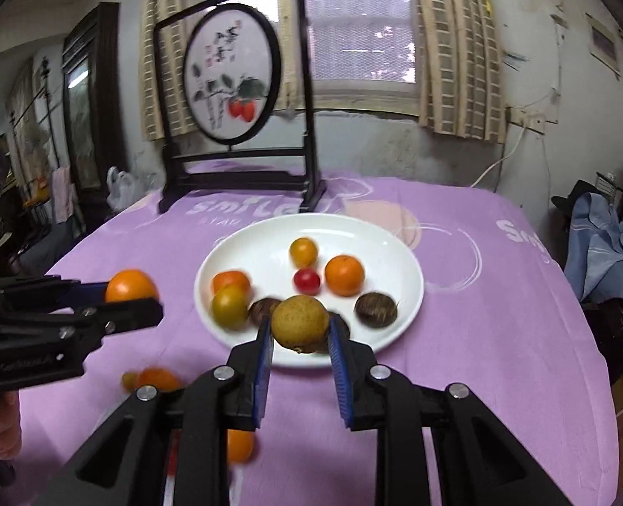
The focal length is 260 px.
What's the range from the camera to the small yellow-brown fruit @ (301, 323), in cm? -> 11.0 centimetres.
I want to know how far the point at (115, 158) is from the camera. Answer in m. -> 1.184 metres.
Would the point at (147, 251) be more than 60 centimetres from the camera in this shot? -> Nope.
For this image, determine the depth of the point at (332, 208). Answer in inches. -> 18.6 inches.
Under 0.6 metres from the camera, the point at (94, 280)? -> Yep.
